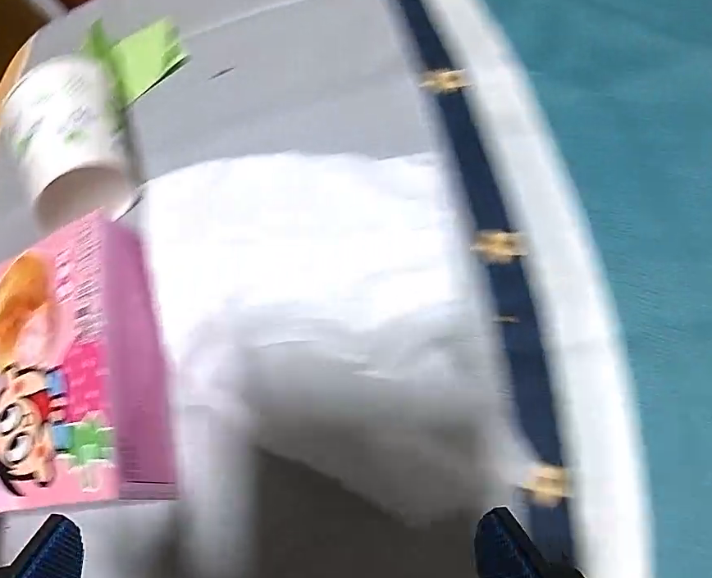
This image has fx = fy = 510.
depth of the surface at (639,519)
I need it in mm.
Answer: Somewhere near 144 mm.
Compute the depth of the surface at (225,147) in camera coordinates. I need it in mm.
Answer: Around 245 mm.
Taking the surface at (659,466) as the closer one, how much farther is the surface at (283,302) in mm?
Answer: Just about 54 mm.
